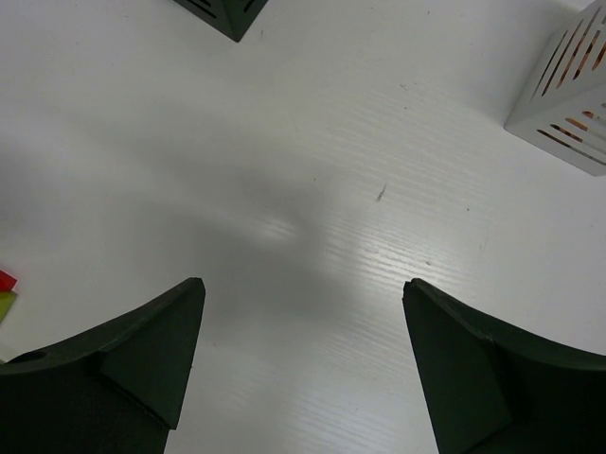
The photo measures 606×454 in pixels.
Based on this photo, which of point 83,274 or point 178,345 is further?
point 83,274

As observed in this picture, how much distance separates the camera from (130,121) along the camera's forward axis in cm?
24.9

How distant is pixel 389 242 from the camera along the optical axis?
25.5 centimetres

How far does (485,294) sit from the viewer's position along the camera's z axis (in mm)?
257

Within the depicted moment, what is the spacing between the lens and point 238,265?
0.253 metres

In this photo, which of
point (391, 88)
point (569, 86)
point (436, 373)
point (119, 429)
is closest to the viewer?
point (119, 429)

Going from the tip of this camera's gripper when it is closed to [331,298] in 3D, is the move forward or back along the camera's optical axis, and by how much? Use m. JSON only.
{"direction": "forward", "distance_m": 0.106}

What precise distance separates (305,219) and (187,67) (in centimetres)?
13.0

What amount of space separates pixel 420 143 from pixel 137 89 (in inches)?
7.66

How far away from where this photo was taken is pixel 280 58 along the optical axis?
0.249 meters

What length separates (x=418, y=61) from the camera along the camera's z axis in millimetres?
251

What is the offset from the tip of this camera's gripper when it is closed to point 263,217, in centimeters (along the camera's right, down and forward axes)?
(-2.8, -3.1, 10.4)

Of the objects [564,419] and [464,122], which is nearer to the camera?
[564,419]

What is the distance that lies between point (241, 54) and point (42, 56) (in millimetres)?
134

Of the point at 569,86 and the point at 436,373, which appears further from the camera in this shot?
the point at 569,86

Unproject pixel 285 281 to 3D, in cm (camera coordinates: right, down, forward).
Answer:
(-1.7, 3.4, 25.4)

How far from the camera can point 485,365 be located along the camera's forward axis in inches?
3.23

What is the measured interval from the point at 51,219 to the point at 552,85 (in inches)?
12.91

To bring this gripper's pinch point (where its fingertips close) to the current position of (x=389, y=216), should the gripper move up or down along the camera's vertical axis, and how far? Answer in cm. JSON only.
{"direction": "up", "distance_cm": 3.2}

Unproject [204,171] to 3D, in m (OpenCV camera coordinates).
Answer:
(-0.071, -0.040, 0.251)

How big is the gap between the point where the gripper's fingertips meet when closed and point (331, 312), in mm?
113

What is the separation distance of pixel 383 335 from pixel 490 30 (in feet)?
0.724

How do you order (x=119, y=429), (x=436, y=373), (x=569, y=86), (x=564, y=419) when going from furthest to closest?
(x=569, y=86) → (x=436, y=373) → (x=119, y=429) → (x=564, y=419)

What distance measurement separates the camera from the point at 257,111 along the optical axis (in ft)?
0.821

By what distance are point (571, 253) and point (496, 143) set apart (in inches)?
3.69

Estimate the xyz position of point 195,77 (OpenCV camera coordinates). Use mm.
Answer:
(-77, -104, 249)

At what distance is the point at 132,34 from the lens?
0.247 m
